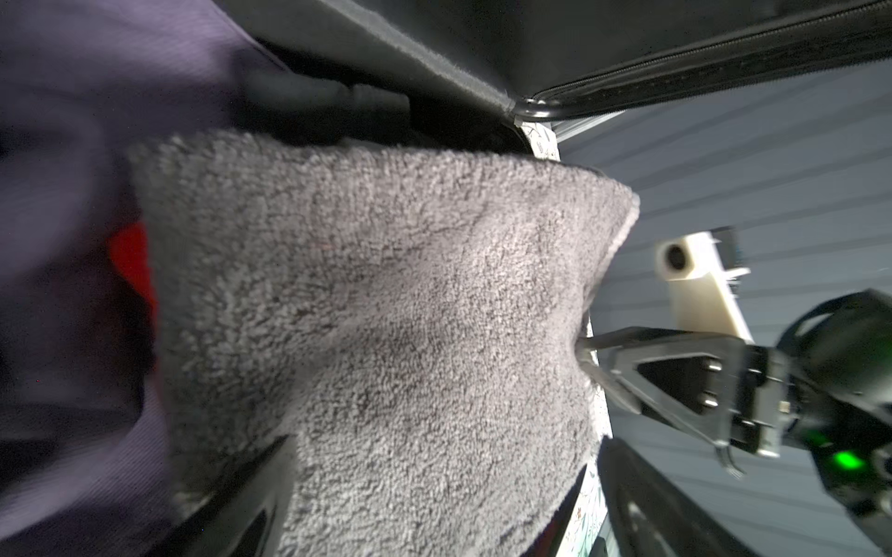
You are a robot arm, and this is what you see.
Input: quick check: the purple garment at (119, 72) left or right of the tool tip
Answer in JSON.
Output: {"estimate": "left"}
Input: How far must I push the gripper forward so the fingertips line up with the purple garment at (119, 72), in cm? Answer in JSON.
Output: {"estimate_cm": 4.0}
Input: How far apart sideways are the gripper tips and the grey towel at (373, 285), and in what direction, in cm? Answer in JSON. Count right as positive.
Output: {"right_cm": -2.4}
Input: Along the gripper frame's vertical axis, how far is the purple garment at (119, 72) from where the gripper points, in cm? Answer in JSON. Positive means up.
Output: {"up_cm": 9.7}
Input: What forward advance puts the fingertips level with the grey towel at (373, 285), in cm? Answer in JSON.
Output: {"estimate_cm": 3.6}
